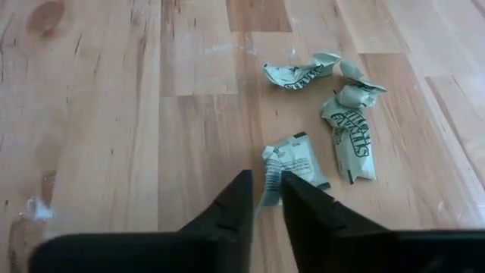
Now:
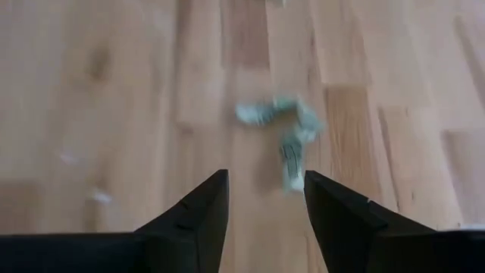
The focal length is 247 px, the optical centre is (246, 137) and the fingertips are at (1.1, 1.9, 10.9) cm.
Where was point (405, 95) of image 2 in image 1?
[449, 64]
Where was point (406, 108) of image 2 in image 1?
[454, 78]
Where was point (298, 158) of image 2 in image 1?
[365, 129]
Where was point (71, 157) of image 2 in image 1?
out of view
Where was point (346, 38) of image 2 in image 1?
[370, 7]
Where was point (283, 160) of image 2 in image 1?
[336, 132]
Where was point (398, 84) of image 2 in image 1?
[437, 53]
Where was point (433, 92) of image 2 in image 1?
[476, 61]
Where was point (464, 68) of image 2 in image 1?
out of view
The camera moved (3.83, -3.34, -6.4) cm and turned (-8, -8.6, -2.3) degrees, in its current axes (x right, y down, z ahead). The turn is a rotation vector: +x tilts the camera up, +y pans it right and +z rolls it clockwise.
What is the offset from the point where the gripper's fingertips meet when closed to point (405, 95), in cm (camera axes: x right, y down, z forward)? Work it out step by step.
Same point in image 1: (449, 64)
Lens distortion: small
With the camera's turn undone = (449, 64) rotated by (8, 8.6, 2.3) degrees = (540, 20)
Shift in x = 540 - 405 = 135 px
Pixels from centre = 540 - 246 = 294 px
Depth = (focal length × move right - pixels from centre × move ahead) / shift = (247 × 3.83 - 294 × (-6.4)) / 135 = (946.01 - (-1881.6)) / 135 = 2827.61 / 135 = 20.9 cm
Right of the camera ≈ 13.6 cm
Down from the camera ≈ -3.6 cm
Offset = (right, down, depth) - fingertips = (13.6, -3.6, 20.9) - (1.1, 1.9, 10.9) = (12.5, -5.5, 10.0) cm
Would the fingertips close on that exact spot? no
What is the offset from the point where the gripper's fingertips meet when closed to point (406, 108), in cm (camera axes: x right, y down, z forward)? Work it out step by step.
Same point in image 1: (454, 78)
Lens distortion: small
With the camera's turn undone = (454, 78) rotated by (8, 8.6, 2.3) degrees = (544, 38)
Shift in x = 544 - 406 = 138 px
Pixels from centre = 544 - 246 = 298 px
Depth = (focal length × move right - pixels from centre × move ahead) / shift = (247 × 3.83 - 298 × (-6.4)) / 138 = (946.01 - (-1907.2)) / 138 = 2853.21 / 138 = 20.7 cm
Right of the camera ≈ 13.6 cm
Down from the camera ≈ -2.4 cm
Offset = (right, down, depth) - fingertips = (13.6, -2.4, 20.7) - (1.1, 1.9, 10.9) = (12.5, -4.3, 9.8) cm
Would the fingertips close on that exact spot? no
